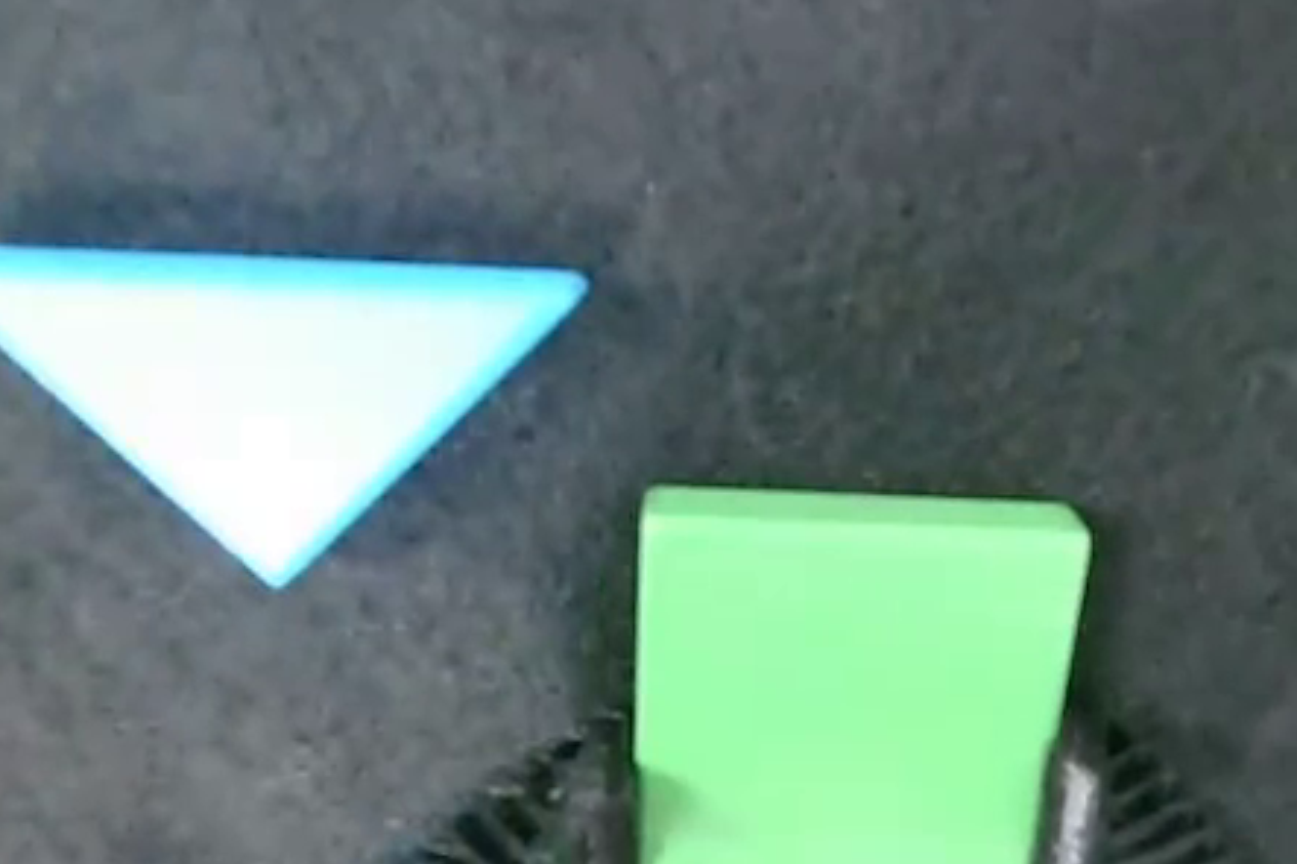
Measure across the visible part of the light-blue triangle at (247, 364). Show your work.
Actual span ≈ 2.3 cm
Edge pixels: (240, 559), (252, 255)
Apparent span = √((252 - 240)² + (559 - 255)²) = 304 px
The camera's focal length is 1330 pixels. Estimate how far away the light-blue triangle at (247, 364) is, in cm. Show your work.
Depth = focal length · actual span / apparent span = 1330 · 2.3 / 304 = 10.1 cm
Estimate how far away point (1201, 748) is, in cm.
11.9
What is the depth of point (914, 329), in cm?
10.5
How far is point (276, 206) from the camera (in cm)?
10.2
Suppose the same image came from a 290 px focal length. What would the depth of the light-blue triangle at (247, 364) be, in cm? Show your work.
Depth = focal length · actual span / apparent span = 290 · 2.3 / 304 = 2.2 cm
